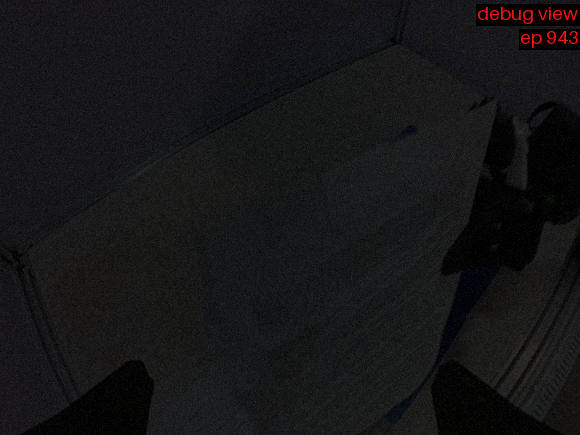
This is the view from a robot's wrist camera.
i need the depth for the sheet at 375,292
19.2 cm
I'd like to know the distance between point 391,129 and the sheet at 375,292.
60.7 cm
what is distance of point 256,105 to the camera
75.7 cm
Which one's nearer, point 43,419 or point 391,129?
point 43,419
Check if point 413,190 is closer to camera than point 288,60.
yes
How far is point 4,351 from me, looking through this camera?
38.3 cm
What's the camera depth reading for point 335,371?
20.4 cm
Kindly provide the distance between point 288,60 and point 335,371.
72.5 cm
